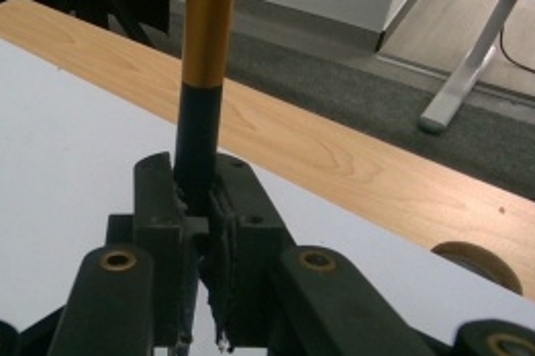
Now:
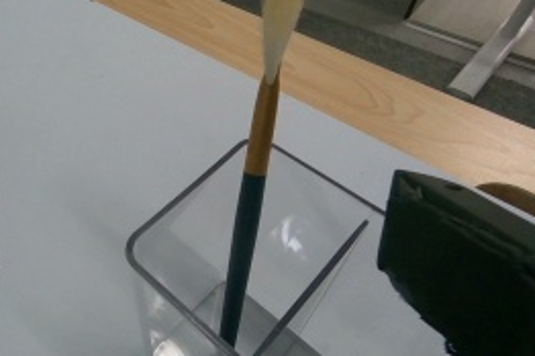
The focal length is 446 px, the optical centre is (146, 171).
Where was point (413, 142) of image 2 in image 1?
[373, 202]
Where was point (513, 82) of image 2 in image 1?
[483, 110]
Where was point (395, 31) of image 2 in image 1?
[367, 64]
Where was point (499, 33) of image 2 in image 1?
[464, 63]
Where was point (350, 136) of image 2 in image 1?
[309, 202]
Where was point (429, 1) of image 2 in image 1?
[397, 34]
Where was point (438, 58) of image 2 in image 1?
[409, 88]
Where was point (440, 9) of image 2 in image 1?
[407, 41]
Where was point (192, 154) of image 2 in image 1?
hidden
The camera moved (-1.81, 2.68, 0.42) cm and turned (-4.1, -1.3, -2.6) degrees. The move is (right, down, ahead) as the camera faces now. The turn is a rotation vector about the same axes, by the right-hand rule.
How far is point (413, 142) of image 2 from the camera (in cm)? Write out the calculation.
Match in image 1: (373, 202)
Lens distortion: small
Without the rotation = (373, 202) rotated by (4.1, 1.3, 2.6) degrees = (384, 181)
Disparity in y = 181 - 142 = 39 px
Pixels from centre = 181 - 171 = 10 px
Depth = (focal length * move down - pixels from centre * move ahead) / disparity = (446 * 2.68 - 10 * 0.42) / 39 = (1195.28 - 4.2) / 39 = 1191.08 / 39 = 30.5 cm
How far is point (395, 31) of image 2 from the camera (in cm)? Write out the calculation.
Match in image 1: (367, 64)
Lens distortion: small
Without the rotation = (367, 64) rotated by (4.1, 1.3, 2.6) degrees = (390, 39)
Disparity in y = 39 - 31 = 8 px, too small to triangulate
Depth by eye: about 143.2 cm
